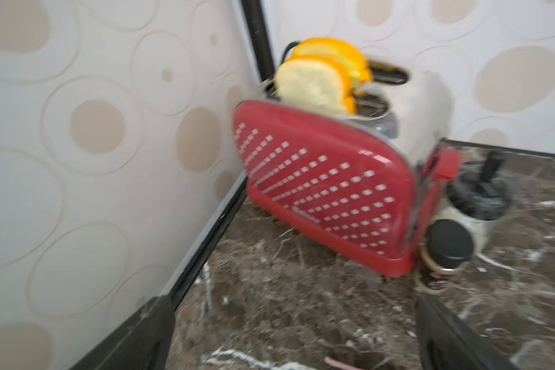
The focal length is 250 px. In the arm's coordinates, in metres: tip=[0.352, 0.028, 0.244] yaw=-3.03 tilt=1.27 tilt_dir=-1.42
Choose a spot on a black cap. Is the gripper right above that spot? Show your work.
Black cap: at (449, 242)
Spot straight below the gripper: below the image
Gap right in the image ≈ 0.132 m
Gap up in the image ≈ 0.089 m
Image right, in the arm's axes = (cos(yaw), sin(yaw)) = (cos(-3.03), sin(-3.03)) = (-0.994, -0.111)
Image up, in the arm's axes = (-sin(yaw), cos(yaw)) = (0.111, -0.994)
Move = gap right * image right + gap up * image up = 0.132 * (-0.994, -0.111) + 0.089 * (0.111, -0.994) = (-0.121, -0.103) m
Target = tip + move = (0.352, 0.028) + (-0.121, -0.103) = (0.231, -0.075) m
Length of the move = sqrt((-0.121)^2 + (-0.103)^2) = 0.159 m
Lined up (within 0.02 m)? 0.159 >= 0.02, so no
